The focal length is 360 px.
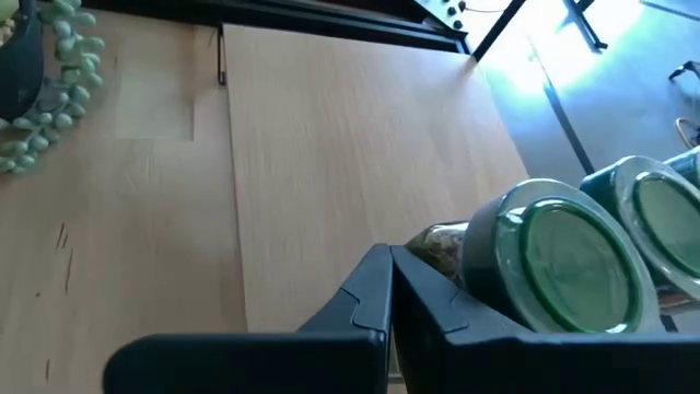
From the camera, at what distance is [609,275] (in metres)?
0.083

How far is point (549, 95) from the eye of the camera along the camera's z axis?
1.838 metres

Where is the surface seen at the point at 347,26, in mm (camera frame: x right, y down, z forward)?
(-8, -143, 295)

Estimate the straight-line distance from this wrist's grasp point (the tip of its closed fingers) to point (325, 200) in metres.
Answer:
0.084

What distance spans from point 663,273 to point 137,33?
31.1 cm

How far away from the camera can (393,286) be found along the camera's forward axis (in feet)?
0.271

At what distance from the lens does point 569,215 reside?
0.089 metres

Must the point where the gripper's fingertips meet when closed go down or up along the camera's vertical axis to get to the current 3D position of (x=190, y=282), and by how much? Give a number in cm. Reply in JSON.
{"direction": "down", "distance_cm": 2.7}

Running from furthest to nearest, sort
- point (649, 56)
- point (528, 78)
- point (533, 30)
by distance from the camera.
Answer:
1. point (649, 56)
2. point (533, 30)
3. point (528, 78)

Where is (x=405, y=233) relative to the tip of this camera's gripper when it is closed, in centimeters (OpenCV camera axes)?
(1.6, 0.1, 8.4)

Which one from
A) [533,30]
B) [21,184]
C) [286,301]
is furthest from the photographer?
[533,30]

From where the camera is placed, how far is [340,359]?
0.114ft

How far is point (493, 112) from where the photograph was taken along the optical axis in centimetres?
26.5

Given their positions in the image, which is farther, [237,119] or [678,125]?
[678,125]

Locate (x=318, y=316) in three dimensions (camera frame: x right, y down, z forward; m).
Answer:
(-0.007, 0.021, 0.064)

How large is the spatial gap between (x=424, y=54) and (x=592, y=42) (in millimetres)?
2620

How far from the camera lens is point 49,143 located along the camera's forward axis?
0.637 ft

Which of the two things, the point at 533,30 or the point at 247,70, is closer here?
the point at 247,70

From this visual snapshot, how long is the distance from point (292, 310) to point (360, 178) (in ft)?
0.262

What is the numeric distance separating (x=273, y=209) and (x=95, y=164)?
0.112m

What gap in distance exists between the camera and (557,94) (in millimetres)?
1856

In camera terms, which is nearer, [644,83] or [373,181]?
[373,181]

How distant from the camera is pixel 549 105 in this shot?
179.5 centimetres

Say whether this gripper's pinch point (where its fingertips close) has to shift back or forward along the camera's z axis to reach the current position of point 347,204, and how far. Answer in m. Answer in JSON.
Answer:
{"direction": "forward", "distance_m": 0.080}

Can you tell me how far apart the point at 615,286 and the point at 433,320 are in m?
0.051

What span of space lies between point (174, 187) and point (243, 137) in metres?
0.057

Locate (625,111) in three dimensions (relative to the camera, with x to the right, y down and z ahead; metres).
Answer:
(1.540, -0.493, 2.009)
